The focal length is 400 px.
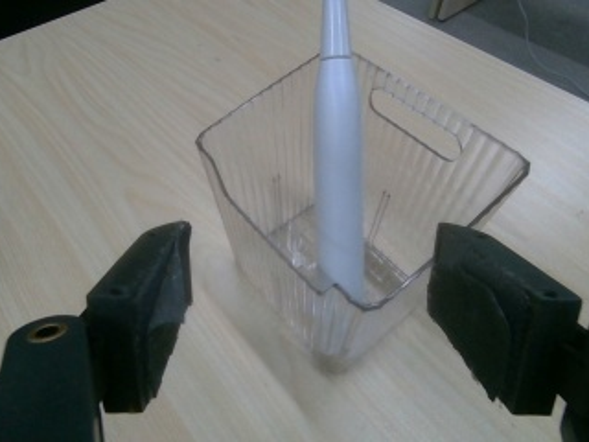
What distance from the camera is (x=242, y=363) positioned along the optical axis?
0.737ft

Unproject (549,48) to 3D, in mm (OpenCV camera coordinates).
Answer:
(1081, -733, 1747)

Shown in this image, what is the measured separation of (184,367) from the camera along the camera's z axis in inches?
8.77

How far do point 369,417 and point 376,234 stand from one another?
108 millimetres

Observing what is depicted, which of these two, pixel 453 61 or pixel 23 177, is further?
pixel 453 61

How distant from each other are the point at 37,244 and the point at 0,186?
0.069 meters

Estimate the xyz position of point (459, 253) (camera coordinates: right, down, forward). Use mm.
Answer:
(36, 7, 88)

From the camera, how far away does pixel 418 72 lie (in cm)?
38.5

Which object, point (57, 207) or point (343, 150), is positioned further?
point (57, 207)

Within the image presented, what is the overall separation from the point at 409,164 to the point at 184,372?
0.166m

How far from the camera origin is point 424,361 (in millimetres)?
228

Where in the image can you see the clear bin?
[363,221]

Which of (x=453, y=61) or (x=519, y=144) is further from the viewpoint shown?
(x=453, y=61)

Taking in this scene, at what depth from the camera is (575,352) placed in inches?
2.62

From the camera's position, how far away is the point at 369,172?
0.231m

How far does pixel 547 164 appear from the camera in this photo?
319mm

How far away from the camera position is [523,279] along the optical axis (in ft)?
0.238

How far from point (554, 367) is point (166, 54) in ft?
1.351
